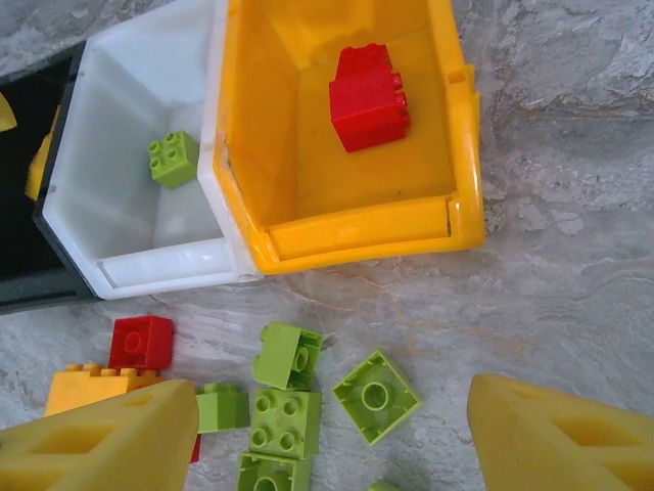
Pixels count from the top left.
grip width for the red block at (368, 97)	4.4 centimetres.
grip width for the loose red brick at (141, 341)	3.8 centimetres.
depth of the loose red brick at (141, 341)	25.0 centimetres.
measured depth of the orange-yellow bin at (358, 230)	19.9 centimetres.
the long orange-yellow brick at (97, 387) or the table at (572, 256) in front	The table.
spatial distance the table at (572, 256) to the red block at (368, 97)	13.8 centimetres.
